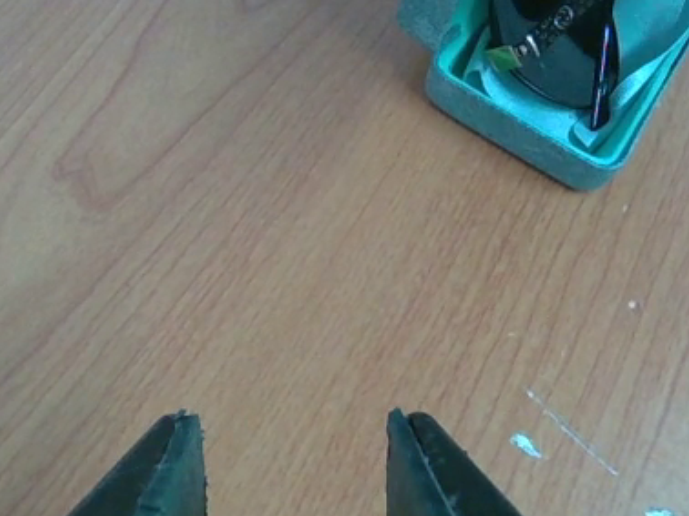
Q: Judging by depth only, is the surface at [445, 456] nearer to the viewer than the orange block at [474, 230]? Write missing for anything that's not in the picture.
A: missing
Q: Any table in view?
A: yes
